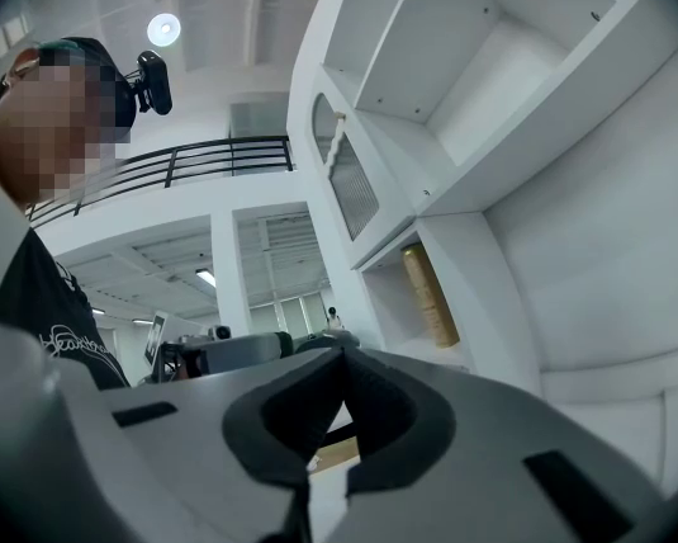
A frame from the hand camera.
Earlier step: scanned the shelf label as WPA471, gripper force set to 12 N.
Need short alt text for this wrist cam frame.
A robot gripper's view looking up at a white cabinet, with a person in a dark shirt standing at the left.

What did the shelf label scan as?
WPA471

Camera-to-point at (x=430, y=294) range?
Around 36.4 cm.

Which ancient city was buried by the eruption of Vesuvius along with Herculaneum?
Pompeii

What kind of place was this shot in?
A bright indoor space with white walls, a high ceiling and an upper level behind a black railing.

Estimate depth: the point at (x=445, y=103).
It's 35.6 cm away.

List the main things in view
Gripper jaws, white cabinet, gold cylinder, person, black railing, ceiling lights

